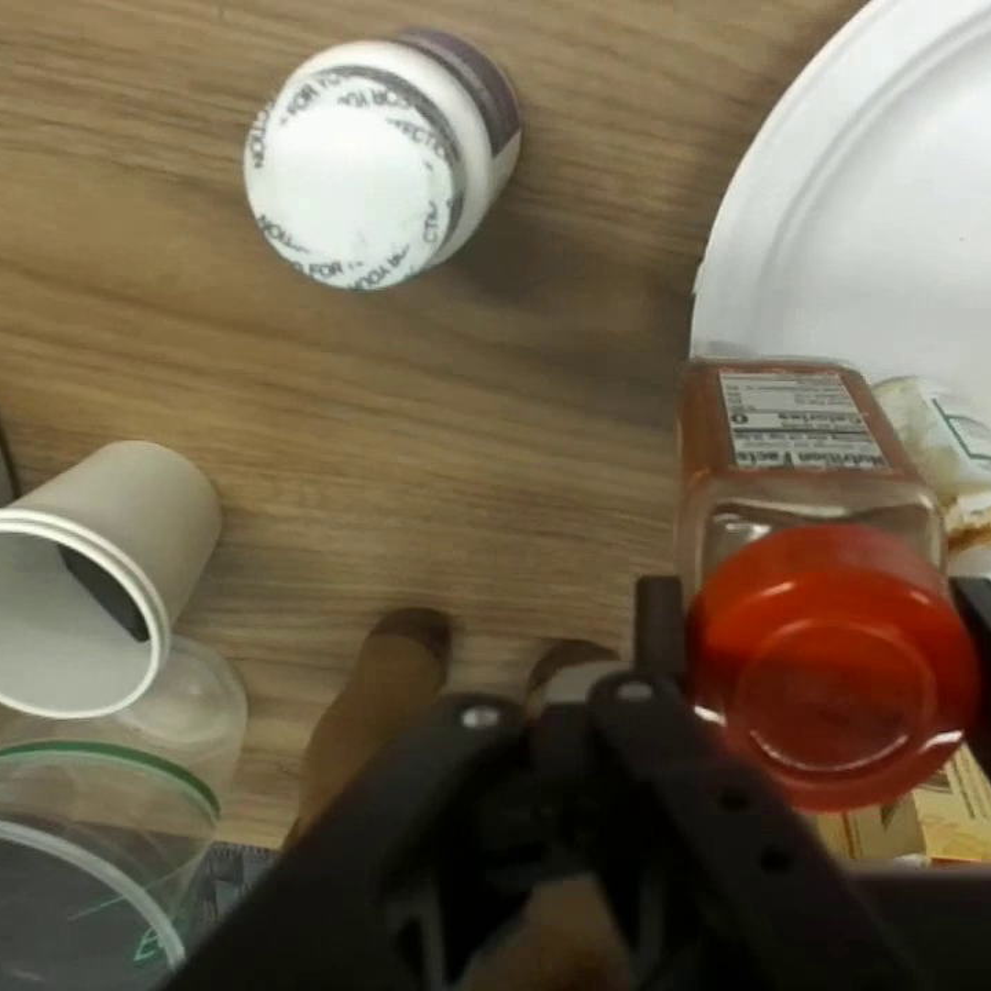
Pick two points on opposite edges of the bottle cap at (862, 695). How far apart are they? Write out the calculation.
True size: about 4.3 cm
Endpoints: (745, 547), (927, 776)
Size in pixels = sqrt((927 - 745)^2 + (776 - 547)^2) = 293 px
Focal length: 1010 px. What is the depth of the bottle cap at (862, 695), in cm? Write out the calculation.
Depth = focal length * true size / size in pixels = 1010 * 4.3 / 293 = 14.8 cm
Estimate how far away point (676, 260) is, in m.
0.28
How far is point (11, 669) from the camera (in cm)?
27.9
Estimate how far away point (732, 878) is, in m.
0.09
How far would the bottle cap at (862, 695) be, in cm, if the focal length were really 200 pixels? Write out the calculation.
Depth = focal length * true size / size in pixels = 200 * 4.3 / 293 = 2.9 cm
